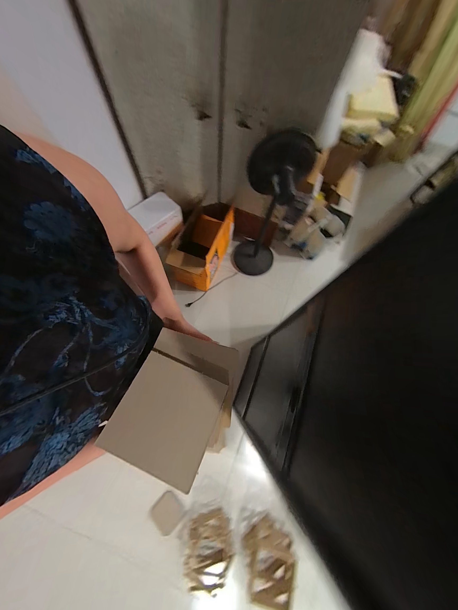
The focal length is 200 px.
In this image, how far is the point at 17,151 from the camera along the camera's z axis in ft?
0.51

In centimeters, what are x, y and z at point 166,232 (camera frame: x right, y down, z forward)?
(-37.5, -43.3, 118.1)

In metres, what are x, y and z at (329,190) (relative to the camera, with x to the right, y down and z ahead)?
(0.911, -1.037, 1.785)

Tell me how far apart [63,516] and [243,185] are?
7.234ft

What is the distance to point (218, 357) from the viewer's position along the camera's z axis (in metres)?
0.46

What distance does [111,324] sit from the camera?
0.25 metres

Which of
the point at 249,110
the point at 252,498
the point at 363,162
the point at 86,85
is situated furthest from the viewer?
the point at 363,162

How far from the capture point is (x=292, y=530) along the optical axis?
3.456 ft

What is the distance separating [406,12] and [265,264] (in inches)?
78.50

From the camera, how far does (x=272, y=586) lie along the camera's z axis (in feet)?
3.05

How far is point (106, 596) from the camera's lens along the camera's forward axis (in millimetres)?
1111

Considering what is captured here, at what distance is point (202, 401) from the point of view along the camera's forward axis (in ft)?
1.33

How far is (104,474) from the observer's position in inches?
45.59

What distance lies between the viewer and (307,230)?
1535 mm

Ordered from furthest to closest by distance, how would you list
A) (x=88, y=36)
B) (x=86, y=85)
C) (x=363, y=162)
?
(x=363, y=162) > (x=86, y=85) > (x=88, y=36)

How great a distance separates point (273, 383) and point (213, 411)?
720mm

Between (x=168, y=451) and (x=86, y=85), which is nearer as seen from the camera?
(x=168, y=451)

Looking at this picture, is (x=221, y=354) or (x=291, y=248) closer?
(x=221, y=354)

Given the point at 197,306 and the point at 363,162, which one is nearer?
the point at 197,306

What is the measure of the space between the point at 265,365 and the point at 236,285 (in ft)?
2.44

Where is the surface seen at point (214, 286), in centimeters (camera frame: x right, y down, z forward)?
(-12.1, -15.6, 163.5)

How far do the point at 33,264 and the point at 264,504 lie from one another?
1.58 m

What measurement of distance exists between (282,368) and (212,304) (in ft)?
2.60
